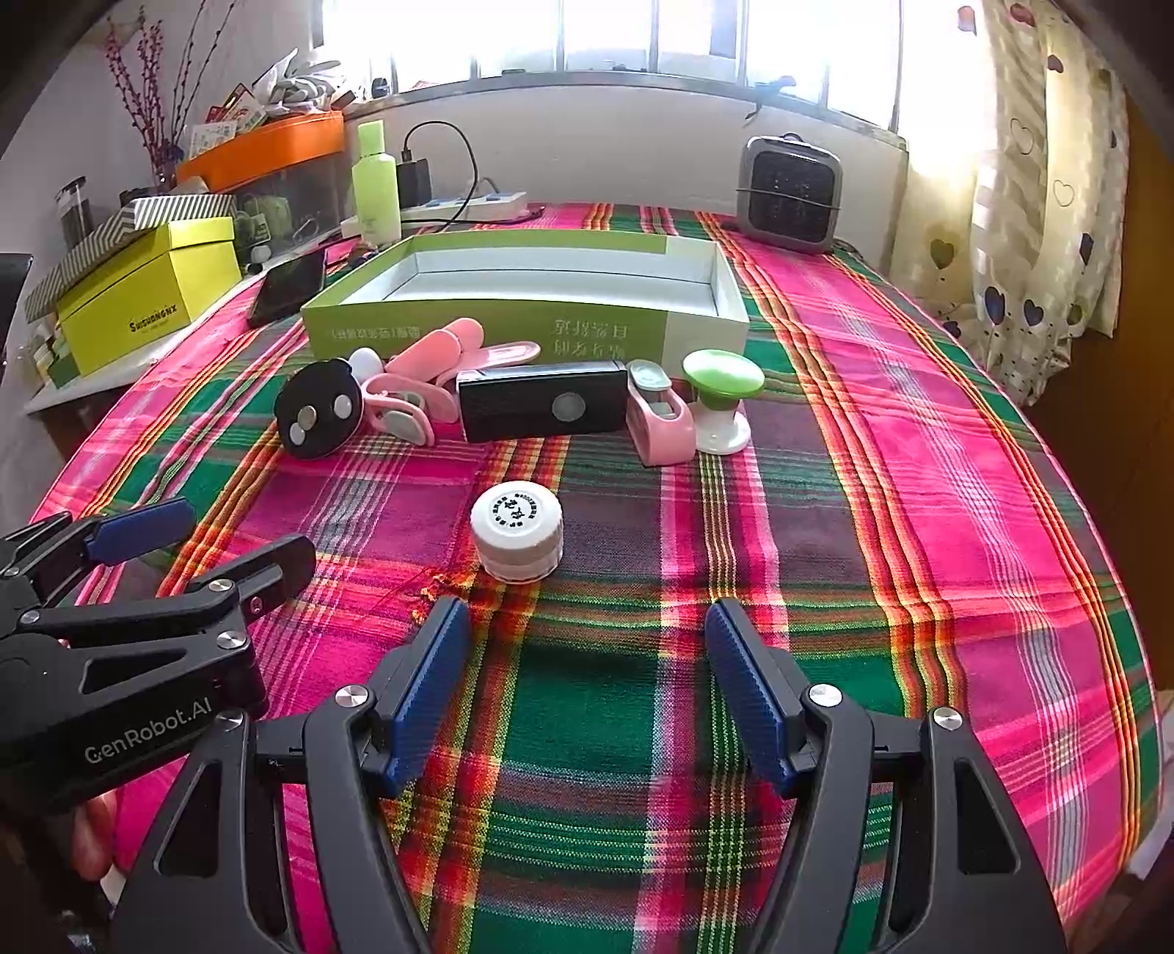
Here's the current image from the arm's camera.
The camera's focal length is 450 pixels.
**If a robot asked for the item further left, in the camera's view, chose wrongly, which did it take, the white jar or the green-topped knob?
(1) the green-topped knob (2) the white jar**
1

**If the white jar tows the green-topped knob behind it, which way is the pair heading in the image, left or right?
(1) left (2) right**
1

